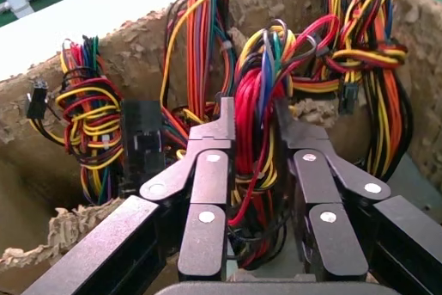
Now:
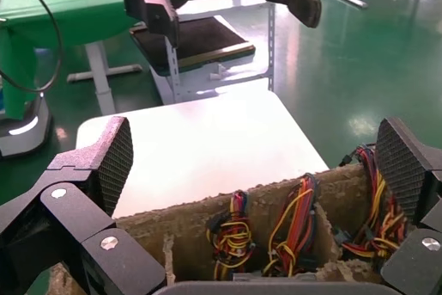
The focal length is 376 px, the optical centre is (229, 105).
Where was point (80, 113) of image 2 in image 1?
hidden
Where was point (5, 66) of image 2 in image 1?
out of view
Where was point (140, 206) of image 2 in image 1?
hidden
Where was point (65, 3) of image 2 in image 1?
out of view
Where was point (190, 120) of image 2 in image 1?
[108, 4]
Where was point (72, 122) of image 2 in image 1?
hidden
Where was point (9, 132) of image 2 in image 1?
out of view
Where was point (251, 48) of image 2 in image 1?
out of view
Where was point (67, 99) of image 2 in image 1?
hidden
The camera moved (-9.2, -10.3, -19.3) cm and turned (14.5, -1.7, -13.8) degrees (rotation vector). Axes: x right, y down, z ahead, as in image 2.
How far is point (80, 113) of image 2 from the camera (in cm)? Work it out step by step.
Match in image 1: hidden, so can't triangulate
Estimated depth ≈ 205.8 cm
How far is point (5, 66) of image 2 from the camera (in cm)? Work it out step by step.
Match in image 1: out of view, so can't triangulate
Estimated depth ≈ 122.0 cm
